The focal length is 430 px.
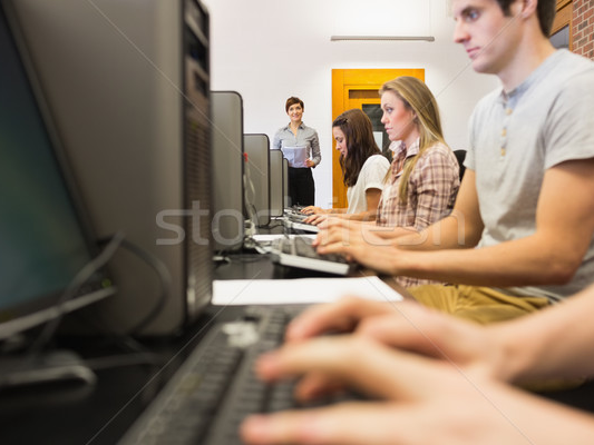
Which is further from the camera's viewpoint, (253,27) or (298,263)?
(253,27)

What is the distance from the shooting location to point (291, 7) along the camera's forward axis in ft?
15.5

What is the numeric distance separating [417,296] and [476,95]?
4.63m

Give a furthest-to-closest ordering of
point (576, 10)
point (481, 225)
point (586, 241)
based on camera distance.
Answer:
point (576, 10) > point (481, 225) > point (586, 241)

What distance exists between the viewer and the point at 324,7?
15.6 ft

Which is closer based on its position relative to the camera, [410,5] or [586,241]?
[586,241]

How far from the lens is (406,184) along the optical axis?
5.28 feet

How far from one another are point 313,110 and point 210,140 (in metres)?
4.40

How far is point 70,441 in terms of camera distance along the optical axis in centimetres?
31

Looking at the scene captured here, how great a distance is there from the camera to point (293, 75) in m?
4.82

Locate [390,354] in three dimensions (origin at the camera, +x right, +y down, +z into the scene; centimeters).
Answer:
(5, 7, 24)

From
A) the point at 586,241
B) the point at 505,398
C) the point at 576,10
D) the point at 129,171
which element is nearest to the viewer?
the point at 505,398

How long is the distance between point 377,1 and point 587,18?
2140 millimetres

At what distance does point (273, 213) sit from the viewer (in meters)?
3.15

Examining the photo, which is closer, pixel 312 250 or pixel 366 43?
pixel 312 250

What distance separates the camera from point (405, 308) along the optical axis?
1.10 feet

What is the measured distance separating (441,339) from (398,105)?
171 centimetres

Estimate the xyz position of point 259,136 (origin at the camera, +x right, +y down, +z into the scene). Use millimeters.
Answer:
(-218, -500, 2500)

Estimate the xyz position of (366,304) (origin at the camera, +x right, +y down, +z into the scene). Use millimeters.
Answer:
(60, 71, 371)

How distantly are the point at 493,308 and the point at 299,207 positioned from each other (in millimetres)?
3062

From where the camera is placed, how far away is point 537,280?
78cm

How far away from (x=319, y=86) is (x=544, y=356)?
4.76m

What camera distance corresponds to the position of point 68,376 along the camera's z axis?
41 centimetres
